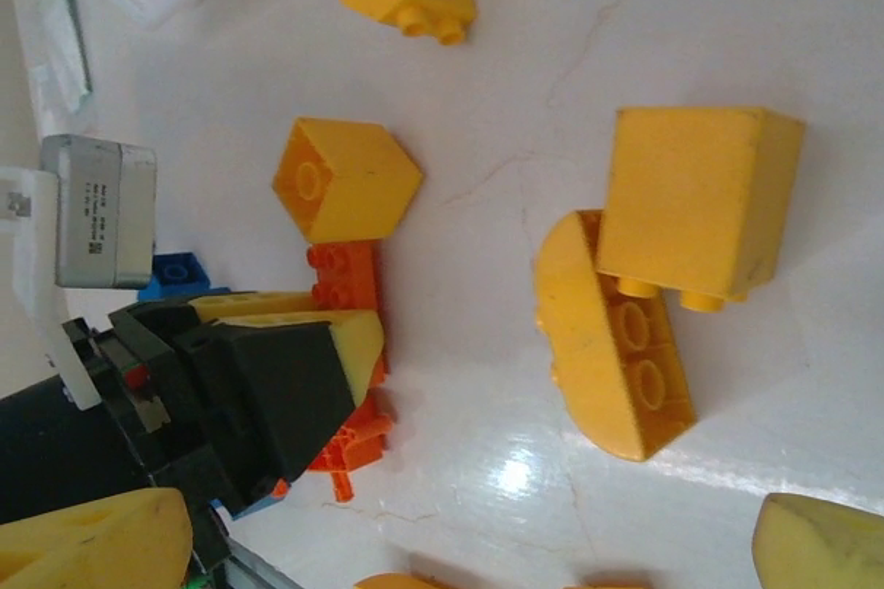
Which border of the image, left or right, is nearer to the yellow block at column 700, row 197? Right
With respect to the curved yellow lego at column 642, row 336, does a leftward slide of the gripper in the camera image move it away from it or toward it? Away from it
To find the yellow block at column 700, row 197 in a copy of this photo rotated 180 degrees, should you look on the right or left? Left
Which answer, right or left, is the mistaken side of the gripper where the curved yellow lego at column 642, row 336 sits in the camera view? Left
